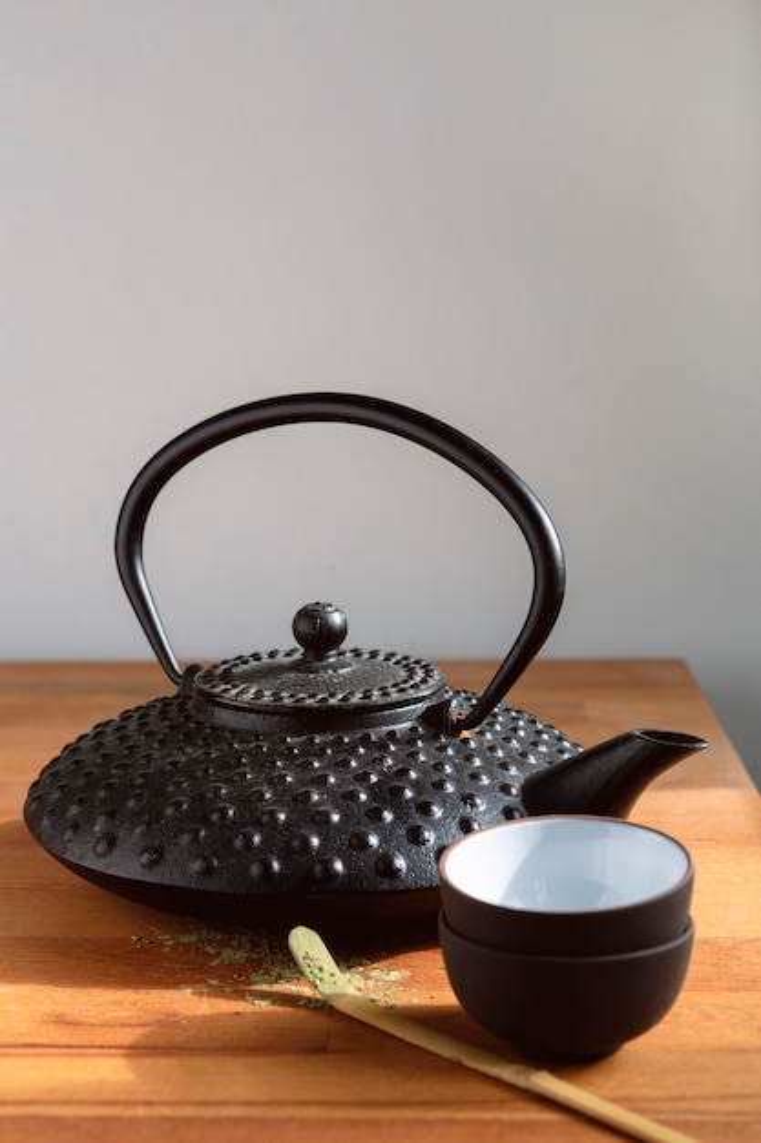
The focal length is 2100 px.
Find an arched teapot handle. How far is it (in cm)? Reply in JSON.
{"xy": [371, 419], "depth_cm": 68.1}
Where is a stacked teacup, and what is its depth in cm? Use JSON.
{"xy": [566, 932], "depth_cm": 52.5}
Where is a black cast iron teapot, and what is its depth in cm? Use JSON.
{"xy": [320, 738], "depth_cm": 64.8}
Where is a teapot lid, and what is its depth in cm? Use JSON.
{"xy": [316, 681], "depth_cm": 66.8}
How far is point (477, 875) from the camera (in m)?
0.57
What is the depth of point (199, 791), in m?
0.63
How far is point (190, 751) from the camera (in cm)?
65.6
